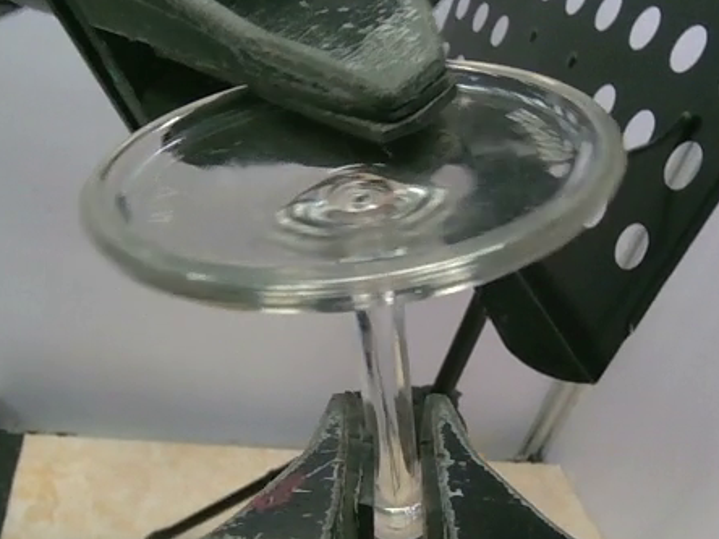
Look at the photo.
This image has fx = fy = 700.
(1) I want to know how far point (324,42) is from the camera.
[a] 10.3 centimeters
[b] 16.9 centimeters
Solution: a
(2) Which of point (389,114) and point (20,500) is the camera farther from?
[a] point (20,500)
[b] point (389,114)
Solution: a
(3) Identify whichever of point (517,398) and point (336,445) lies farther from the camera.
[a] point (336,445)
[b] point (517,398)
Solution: b
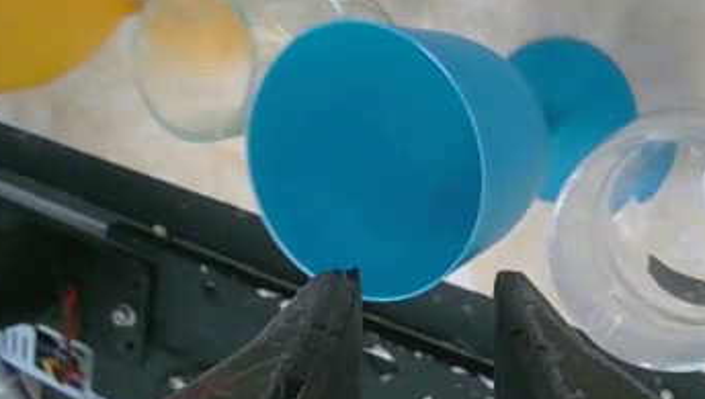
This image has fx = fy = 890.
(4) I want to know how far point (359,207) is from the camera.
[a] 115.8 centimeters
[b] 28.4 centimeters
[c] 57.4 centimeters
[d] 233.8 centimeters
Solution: b
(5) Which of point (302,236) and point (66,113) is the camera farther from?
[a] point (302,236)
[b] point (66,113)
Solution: b
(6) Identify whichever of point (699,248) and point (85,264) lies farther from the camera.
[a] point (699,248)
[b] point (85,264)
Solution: b
